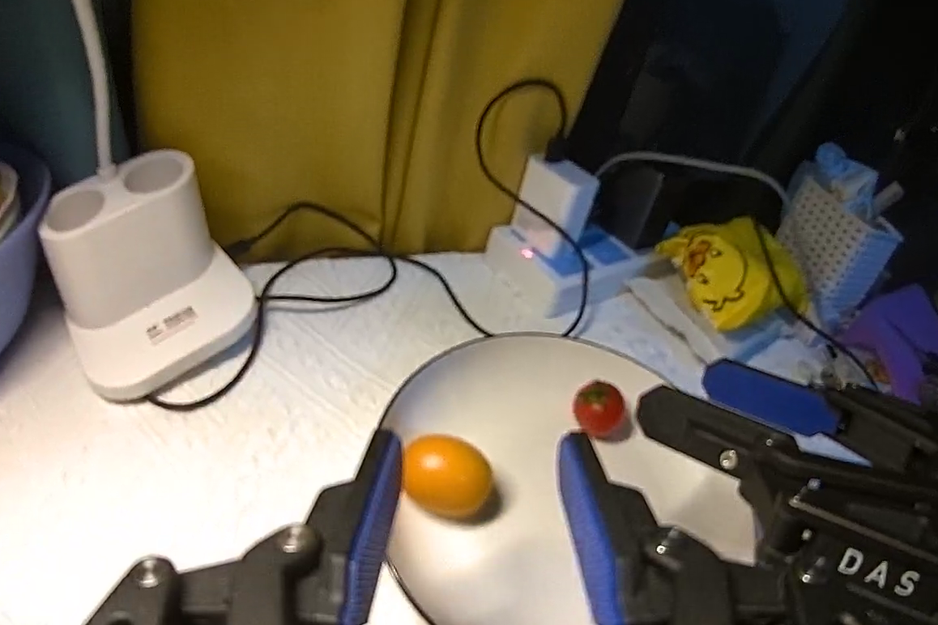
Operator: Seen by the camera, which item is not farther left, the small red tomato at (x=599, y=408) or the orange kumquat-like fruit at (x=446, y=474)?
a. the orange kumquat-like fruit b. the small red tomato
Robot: b
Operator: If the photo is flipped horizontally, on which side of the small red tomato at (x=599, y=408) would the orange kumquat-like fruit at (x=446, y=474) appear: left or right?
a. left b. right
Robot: b
